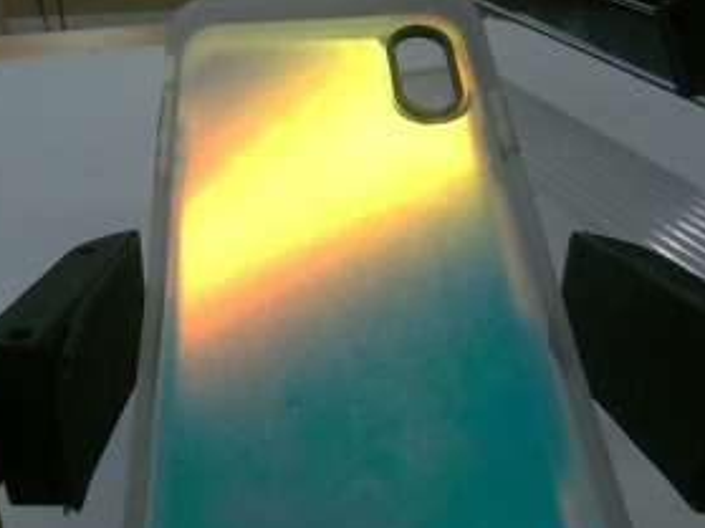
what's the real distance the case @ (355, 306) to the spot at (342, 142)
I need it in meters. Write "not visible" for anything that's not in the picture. 0.033
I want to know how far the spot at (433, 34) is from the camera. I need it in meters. 0.114
